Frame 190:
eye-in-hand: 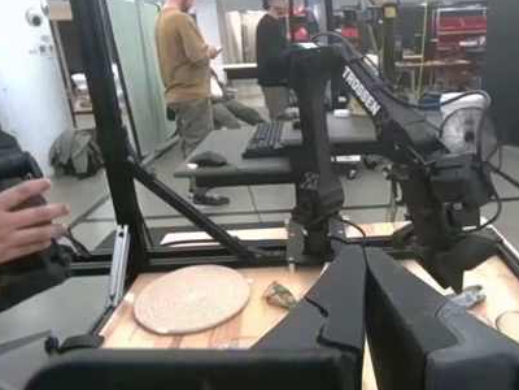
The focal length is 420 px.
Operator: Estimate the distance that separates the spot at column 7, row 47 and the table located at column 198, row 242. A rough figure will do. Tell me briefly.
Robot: It's about 3926 millimeters.
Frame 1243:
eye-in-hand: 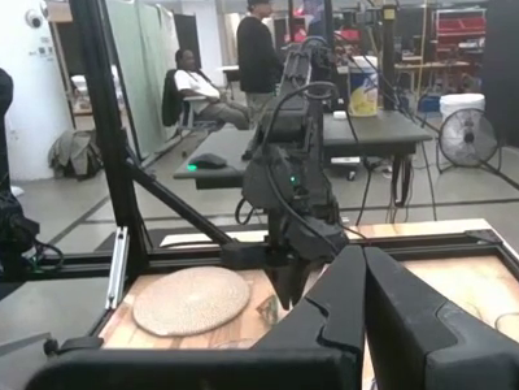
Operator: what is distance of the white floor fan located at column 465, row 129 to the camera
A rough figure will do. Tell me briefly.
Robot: Somewhere near 3802 millimeters.
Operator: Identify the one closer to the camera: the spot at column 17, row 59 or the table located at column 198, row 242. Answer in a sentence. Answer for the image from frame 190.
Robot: The table located at column 198, row 242 is the nearer one.
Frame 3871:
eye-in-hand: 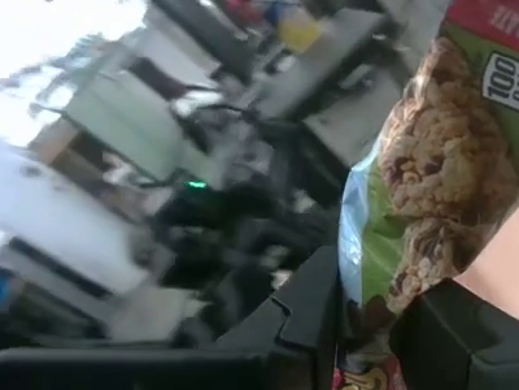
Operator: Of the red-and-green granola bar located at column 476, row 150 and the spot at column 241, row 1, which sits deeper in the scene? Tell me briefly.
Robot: Looks like the spot at column 241, row 1.
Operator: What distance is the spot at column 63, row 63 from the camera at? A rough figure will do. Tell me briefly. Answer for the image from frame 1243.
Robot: 4548 millimeters from the camera.
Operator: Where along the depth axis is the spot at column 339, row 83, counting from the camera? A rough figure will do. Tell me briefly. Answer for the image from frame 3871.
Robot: 926 millimeters.
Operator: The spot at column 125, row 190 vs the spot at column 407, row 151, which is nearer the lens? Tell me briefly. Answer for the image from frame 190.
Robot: The spot at column 407, row 151 is nearer the lens.
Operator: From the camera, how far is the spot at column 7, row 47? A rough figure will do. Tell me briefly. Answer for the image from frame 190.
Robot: The spot at column 7, row 47 sits about 3983 millimeters away.
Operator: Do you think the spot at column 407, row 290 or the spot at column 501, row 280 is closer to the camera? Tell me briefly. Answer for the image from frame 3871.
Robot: The closer one is the spot at column 407, row 290.
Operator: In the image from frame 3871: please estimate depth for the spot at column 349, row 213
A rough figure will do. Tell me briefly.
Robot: I'd say 88 millimeters.
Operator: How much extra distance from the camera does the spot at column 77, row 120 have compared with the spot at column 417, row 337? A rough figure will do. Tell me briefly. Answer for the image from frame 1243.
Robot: Looks like 4699 millimeters.
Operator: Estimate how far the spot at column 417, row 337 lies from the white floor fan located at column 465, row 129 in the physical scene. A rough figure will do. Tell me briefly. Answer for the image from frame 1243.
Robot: It comes to 4274 millimeters.
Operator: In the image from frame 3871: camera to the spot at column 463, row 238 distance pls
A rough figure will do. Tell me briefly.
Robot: About 78 millimeters.
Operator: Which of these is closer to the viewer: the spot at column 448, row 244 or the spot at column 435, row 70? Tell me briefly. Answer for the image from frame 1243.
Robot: Going with the spot at column 448, row 244.
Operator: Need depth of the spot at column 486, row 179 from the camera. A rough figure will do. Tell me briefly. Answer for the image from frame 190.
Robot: Roughly 530 millimeters from the viewpoint.
